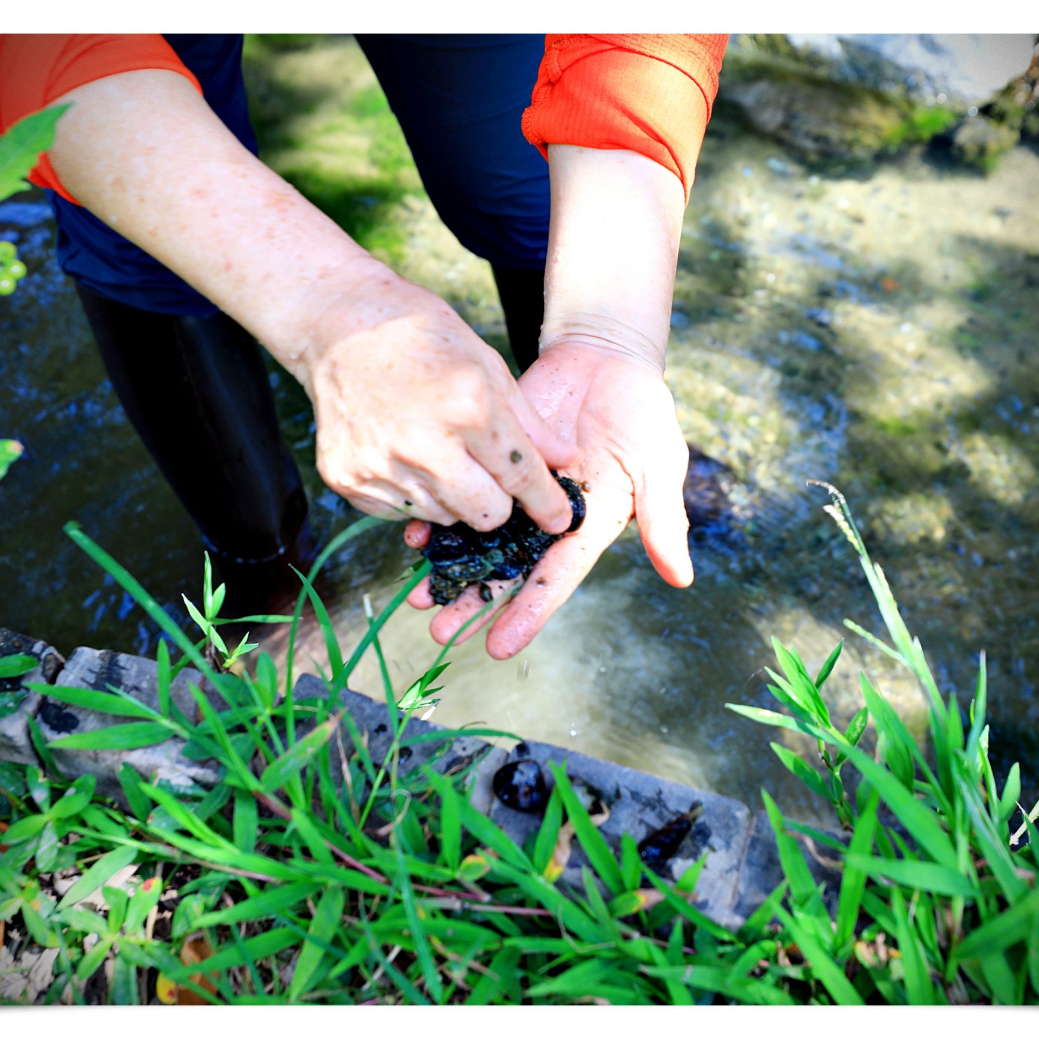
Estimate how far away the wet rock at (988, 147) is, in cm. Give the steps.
Opposite edges: (957, 125), (1008, 151)
Real span ≈ 5.8 cm
Span in pixels = √((1008 - 957)² + (151 - 125)²) = 57 px
Focal length ≈ 1030 px
Depth = focal length × real span / span in pixels = 1030 × 5.8 / 57 = 104.8 cm
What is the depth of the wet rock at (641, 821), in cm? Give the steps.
Opposite edges: (476, 781), (739, 884)
Real span ≈ 11.2 cm
Span in pixels = √((739 - 476)² + (884 - 781)²) = 282 px
Depth = focal length × real span / span in pixels = 1030 × 11.2 / 282 = 40.9 cm
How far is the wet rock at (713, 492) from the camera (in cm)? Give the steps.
Opposite edges: (701, 450), (696, 540)
Real span ≈ 7.0 cm
Span in pixels = √((701 - 696)² + (540 - 450)²) = 90 px
Depth = focal length × real span / span in pixels = 1030 × 7.0 / 90 = 80.1 cm
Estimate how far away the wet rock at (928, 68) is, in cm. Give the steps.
Opposite edges: (784, 37), (1038, 38)
Real span ≈ 25.8 cm
Span in pixels = √((1038 - 784)² + (38 - 37)²) = 254 px
Depth = focal length × real span / span in pixels = 1030 × 25.8 / 254 = 104.6 cm
